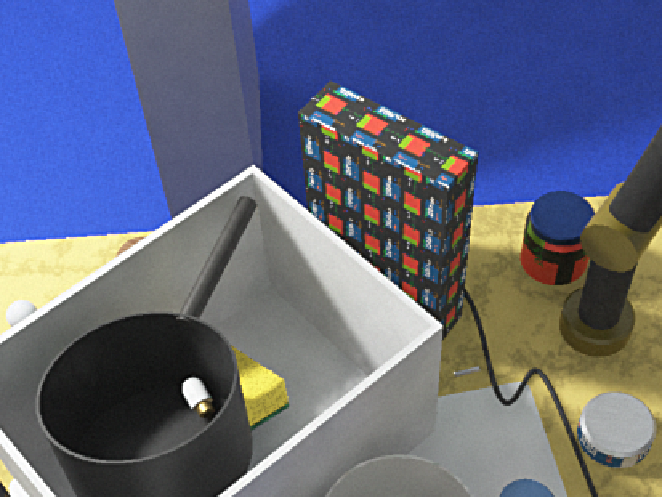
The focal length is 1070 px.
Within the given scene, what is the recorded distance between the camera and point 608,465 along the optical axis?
1198 mm

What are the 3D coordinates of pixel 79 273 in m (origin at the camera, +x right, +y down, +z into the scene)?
(-0.330, 0.033, 1.410)

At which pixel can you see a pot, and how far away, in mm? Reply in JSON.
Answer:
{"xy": [149, 408], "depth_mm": 1168}

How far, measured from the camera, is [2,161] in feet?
8.371

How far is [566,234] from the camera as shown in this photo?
4.244 ft

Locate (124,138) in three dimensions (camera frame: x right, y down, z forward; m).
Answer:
(-0.492, -0.259, 2.579)

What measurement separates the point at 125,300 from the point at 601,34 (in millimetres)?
1885

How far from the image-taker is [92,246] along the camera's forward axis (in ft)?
4.717

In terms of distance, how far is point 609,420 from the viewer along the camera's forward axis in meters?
1.201

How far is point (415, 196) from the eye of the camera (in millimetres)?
1123

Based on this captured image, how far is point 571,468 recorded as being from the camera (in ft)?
3.952

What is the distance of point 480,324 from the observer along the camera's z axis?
4.344 feet
